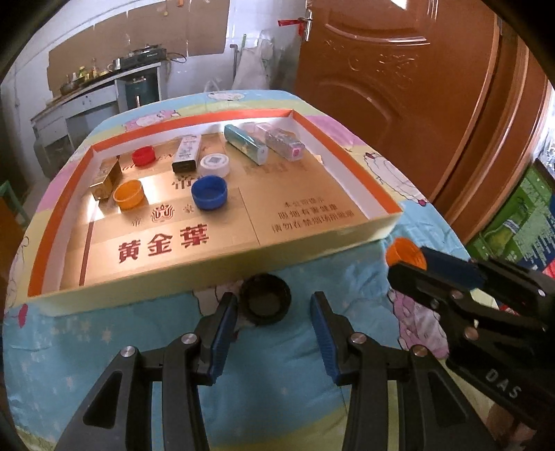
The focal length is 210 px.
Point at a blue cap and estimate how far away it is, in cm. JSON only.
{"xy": [208, 191], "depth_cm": 17.1}
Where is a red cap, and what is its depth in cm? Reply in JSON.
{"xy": [143, 155], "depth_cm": 20.1}
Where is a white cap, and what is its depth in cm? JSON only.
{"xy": [214, 163], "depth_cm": 18.7}
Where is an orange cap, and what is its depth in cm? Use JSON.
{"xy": [401, 249], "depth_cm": 12.4}
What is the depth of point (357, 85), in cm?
52.9
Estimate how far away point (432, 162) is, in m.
0.405
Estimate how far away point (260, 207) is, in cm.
17.6
